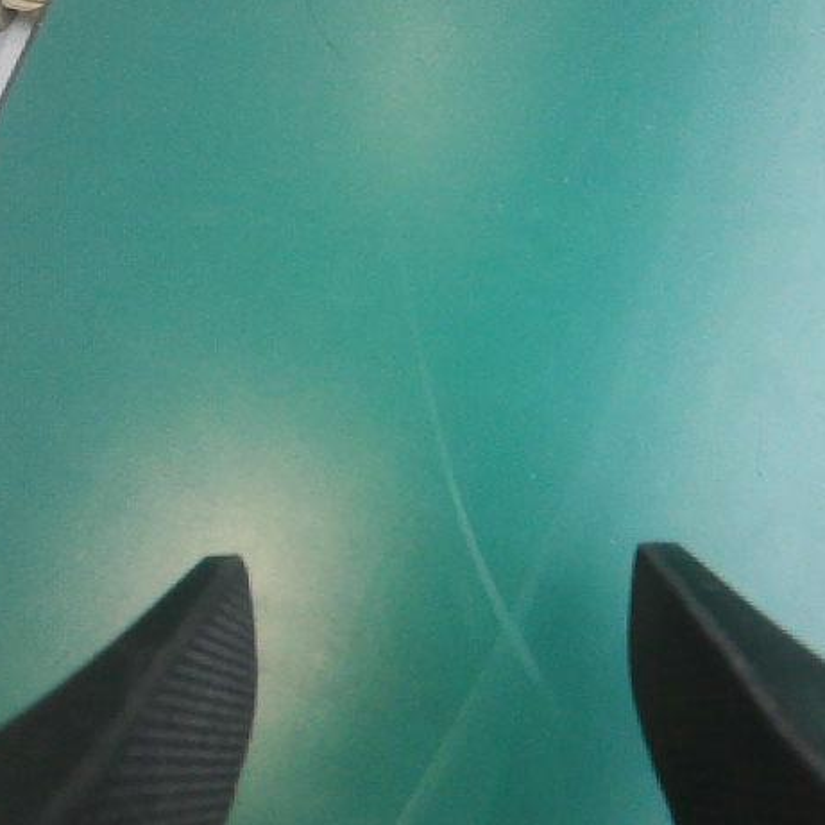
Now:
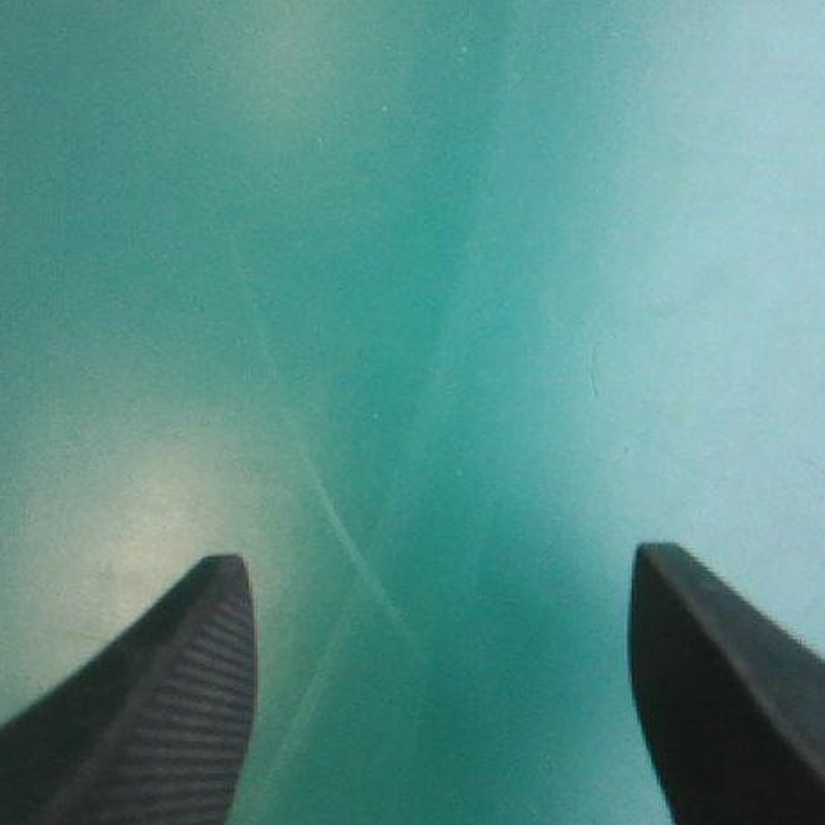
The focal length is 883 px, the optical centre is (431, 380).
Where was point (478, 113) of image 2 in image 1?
[652, 177]
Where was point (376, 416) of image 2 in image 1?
[529, 469]
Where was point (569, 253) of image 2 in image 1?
[739, 323]
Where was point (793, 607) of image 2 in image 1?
out of view
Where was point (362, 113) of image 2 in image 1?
[535, 171]
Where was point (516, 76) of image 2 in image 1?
[693, 143]
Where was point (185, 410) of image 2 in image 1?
[341, 447]
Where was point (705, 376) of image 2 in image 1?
out of view
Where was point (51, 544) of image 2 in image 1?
hidden
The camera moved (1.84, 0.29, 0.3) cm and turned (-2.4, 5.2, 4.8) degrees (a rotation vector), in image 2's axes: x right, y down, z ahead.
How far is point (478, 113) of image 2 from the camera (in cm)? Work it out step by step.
Same point in image 1: (652, 177)
Lens distortion: small
Corrected for the turn = (652, 177) rotated by (2.4, -5.2, -4.8) degrees = (551, 127)
Parallax in x = 551 - 478 = 73 px
Pixels from centre = 551 - 431 = 120 px
Depth = (focal length * move right - pixels from centre * move ahead) / parallax = (883 * 1.84 - 120 * 0.3) / 73 = (1624.72 - 36) / 73 = 1588.72 / 73 = 21.8 cm
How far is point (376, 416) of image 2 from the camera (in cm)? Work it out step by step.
Same point in image 1: (529, 469)
Lens distortion: small
Corrected for the turn = (529, 469) rotated by (2.4, -5.2, -4.8) degrees = (454, 426)
Parallax in x = 454 - 376 = 78 px
Pixels from centre = 454 - 431 = 23 px
Depth = (focal length * move right - pixels from centre * move ahead) / parallax = (883 * 1.84 - 23 * 0.3) / 78 = (1624.72 - 6.9) / 78 = 1617.82 / 78 = 20.7 cm
